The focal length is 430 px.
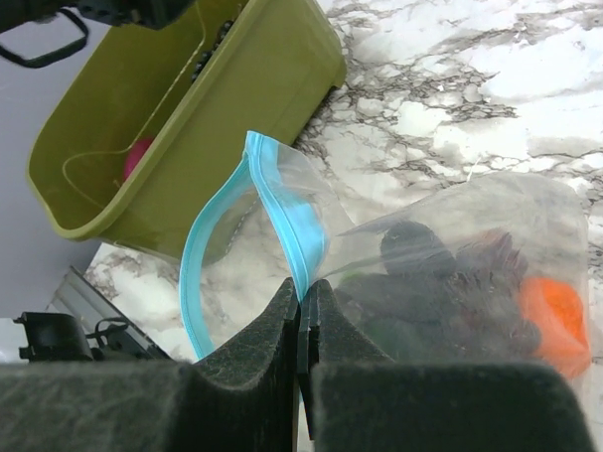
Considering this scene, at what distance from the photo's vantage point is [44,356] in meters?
0.432

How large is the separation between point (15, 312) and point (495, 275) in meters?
0.731

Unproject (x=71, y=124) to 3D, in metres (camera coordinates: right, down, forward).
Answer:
(-0.302, -0.133, 0.583)

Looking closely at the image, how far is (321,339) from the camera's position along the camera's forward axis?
9.0cm

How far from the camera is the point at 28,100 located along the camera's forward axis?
638 millimetres

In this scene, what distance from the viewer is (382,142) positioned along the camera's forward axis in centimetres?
46.3

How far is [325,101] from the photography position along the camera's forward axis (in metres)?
0.540

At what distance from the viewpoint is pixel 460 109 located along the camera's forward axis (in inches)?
16.67

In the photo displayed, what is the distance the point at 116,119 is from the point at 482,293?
547mm

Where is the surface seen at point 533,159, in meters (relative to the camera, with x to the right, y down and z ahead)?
(0.202, -0.058, 0.361)

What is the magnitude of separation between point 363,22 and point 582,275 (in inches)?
16.45

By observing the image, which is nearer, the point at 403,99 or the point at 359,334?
the point at 359,334

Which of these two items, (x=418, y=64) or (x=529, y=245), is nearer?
(x=529, y=245)

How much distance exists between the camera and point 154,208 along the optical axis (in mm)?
422

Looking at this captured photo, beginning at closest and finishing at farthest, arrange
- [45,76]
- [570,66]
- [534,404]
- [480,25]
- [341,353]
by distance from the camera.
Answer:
[534,404] → [341,353] → [570,66] → [480,25] → [45,76]

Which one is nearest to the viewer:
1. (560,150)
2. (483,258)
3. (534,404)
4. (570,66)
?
(534,404)

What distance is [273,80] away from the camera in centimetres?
45.1

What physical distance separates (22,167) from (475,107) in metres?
0.630

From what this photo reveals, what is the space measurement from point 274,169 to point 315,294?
51 mm

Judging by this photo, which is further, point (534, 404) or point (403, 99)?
point (403, 99)

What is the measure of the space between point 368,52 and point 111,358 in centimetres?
48.9

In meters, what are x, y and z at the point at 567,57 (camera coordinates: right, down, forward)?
(0.243, -0.154, 0.378)

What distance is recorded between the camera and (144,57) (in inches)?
23.88
